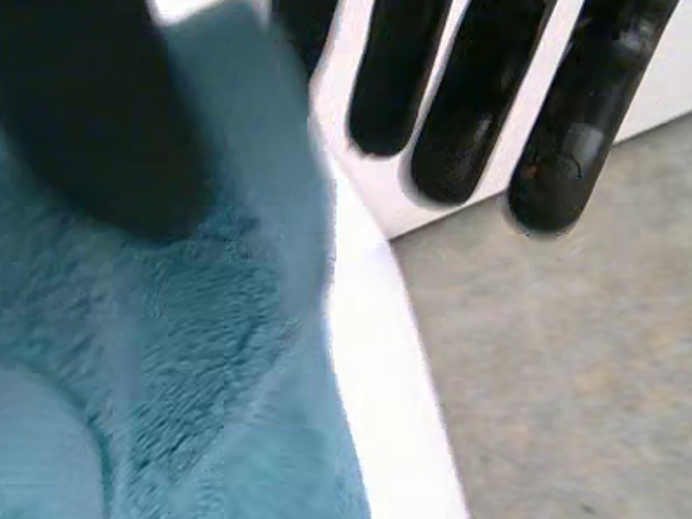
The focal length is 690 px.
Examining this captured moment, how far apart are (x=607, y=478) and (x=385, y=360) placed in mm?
217

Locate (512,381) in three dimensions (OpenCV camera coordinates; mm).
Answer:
(164, 119, 684)

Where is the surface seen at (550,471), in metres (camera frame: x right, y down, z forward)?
(0.182, 0.188, 0.621)

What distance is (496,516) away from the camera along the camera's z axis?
619mm

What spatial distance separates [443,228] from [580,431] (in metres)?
0.29

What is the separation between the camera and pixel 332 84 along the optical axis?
65.2 centimetres

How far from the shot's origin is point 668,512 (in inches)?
22.23

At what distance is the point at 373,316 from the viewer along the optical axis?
1.983 feet

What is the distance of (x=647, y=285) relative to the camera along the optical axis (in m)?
0.68

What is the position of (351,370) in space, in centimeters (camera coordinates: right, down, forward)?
(0.3, 7.7, 48.2)

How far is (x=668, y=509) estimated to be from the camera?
22.30 inches

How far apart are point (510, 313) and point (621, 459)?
0.599ft

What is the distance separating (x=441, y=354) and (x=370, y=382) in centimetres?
23.6

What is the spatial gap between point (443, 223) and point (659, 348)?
11.26 inches

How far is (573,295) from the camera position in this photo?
706mm

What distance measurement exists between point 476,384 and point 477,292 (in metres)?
0.11

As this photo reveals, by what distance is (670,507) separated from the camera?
566mm

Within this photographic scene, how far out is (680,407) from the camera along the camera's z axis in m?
0.60
